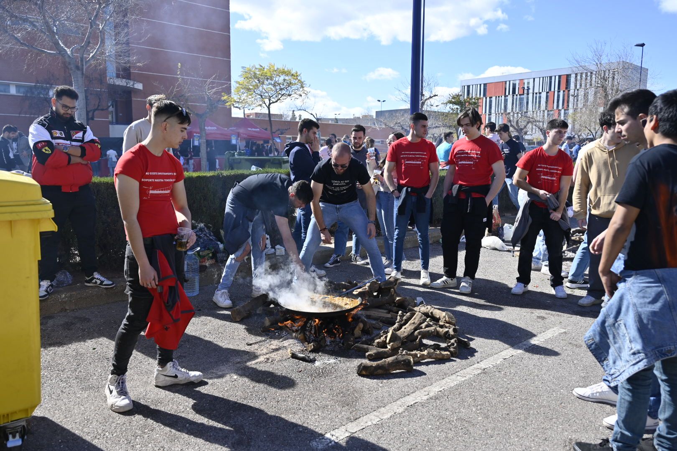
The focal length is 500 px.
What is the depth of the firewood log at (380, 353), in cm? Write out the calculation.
Endpoints: (365, 355), (398, 351)
Physical span ≈ 26.5 cm
Span in the image = sqrt((398 - 365)^2 + (355 - 351)^2) = 33 px
Depth = focal length * physical span / span in the image = 500 * 26.5 / 33 = 401.5 cm
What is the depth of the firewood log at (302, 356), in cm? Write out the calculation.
Endpoints: (288, 351), (315, 360)
Physical span ≈ 24.1 cm
Span in the image = sqrt((315 - 288)^2 + (360 - 351)^2) = 28 px
Depth = focal length * physical span / span in the image = 500 * 24.1 / 28 = 430.4 cm
